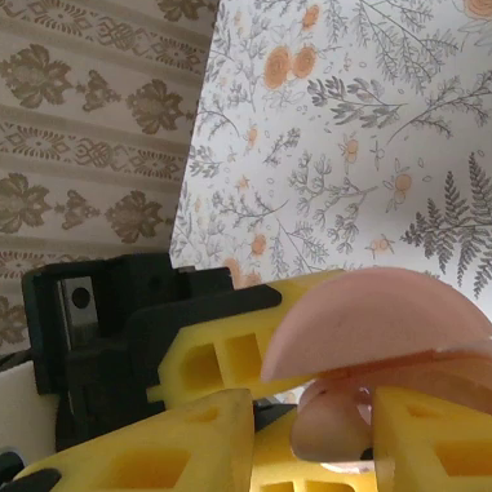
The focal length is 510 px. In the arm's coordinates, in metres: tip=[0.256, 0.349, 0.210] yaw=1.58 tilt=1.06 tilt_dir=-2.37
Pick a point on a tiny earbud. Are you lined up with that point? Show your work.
Tiny earbud: pixel (322, 426)
Going straight down, the gripper lands at: (324, 408)
Gap right in the picture: about -0.001 m
Gap up in the picture: about -0.004 m
Picture right, in the arm's axes = (cos(yaw), sin(yaw)) = (cos(1.58), sin(1.58)) = (-0.009, 1.000)
Picture up, in the arm's axes = (-sin(yaw), cos(yaw)) = (-1.000, -0.009)
Move = gap right * picture right + gap up * picture up = -0.001 * (-0.009, 1.000) + (-0.004) * (-1.000, -0.009) = (0.004, -0.001) m
Target = tip + move = (0.256, 0.349) + (0.004, -0.001) = (0.260, 0.348) m
Distance to move = sqrt(0.004^2 + (-0.001)^2) = 0.004 m
Lined up (within 0.02 m)? 0.004 < 0.02, so yes
